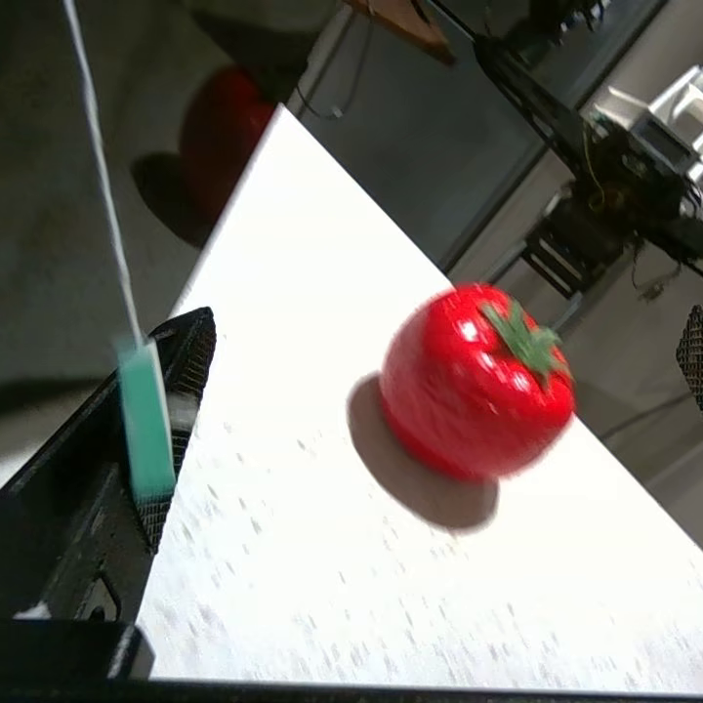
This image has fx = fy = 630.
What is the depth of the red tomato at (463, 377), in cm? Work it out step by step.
True span ≈ 7.1 cm
Edge pixels: (403, 324), (545, 450)
Span in the image = √((545 - 403)² + (450 - 324)²) = 190 px
Distance = focal length · true span / span in the image = 630 · 7.1 / 190 = 23.5 cm
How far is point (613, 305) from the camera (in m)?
1.224
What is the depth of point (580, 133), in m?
1.036
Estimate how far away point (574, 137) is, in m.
1.042
